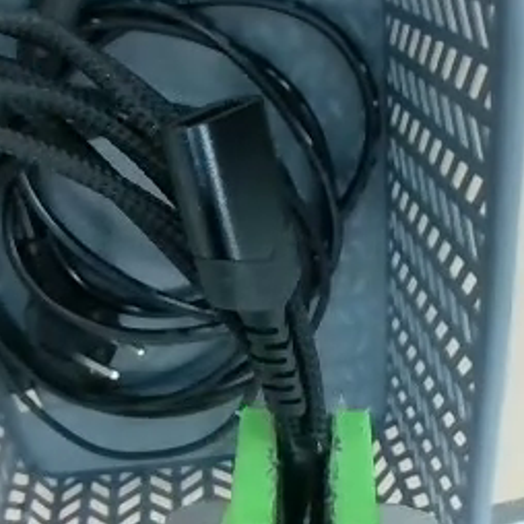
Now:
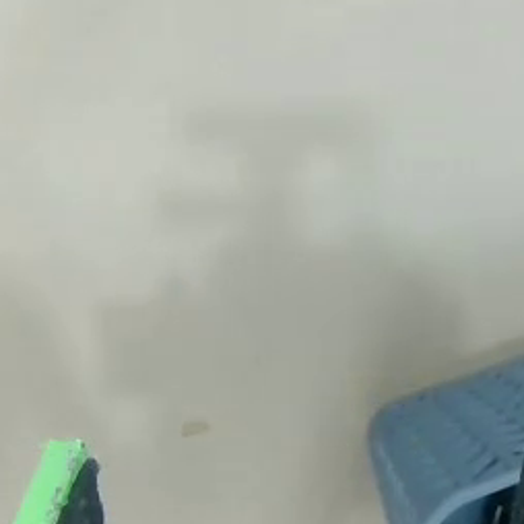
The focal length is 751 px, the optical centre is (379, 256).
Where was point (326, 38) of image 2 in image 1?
out of view
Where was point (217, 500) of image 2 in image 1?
out of view
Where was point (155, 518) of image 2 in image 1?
out of view
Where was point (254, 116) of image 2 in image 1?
out of view
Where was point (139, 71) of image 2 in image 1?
out of view
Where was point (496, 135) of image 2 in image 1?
out of view
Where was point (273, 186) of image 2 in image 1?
out of view
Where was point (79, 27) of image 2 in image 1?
out of view
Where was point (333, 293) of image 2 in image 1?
out of view
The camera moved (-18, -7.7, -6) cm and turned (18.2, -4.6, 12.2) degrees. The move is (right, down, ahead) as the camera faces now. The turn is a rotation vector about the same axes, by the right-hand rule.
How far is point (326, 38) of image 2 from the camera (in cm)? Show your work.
Match in image 1: out of view, so can't triangulate
Depth by eye: about 32.2 cm
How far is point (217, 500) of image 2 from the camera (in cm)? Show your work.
Match in image 1: out of view, so can't triangulate
Depth by eye: about 33.3 cm
